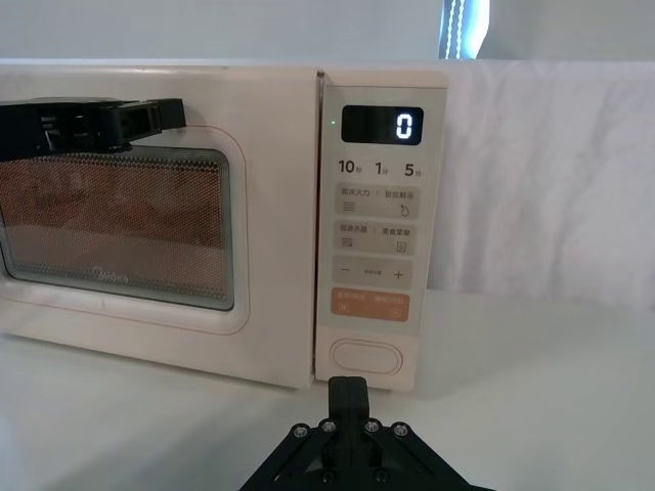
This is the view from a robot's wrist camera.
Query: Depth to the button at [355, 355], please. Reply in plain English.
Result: Seen from the camera, the button at [355, 355] lies at a depth of 32.1 centimetres.
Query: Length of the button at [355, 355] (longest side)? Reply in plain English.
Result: The length of the button at [355, 355] is about 5.6 centimetres.
